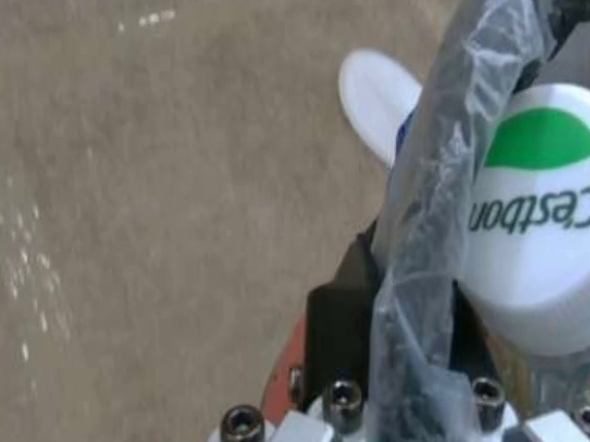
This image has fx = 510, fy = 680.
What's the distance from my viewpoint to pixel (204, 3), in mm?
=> 628 mm
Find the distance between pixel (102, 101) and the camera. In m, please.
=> 0.540 m
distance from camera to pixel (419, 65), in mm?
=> 653 mm
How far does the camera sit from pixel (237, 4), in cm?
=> 63.8 cm
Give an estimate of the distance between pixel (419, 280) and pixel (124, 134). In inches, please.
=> 18.7 in
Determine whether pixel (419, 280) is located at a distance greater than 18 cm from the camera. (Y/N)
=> N
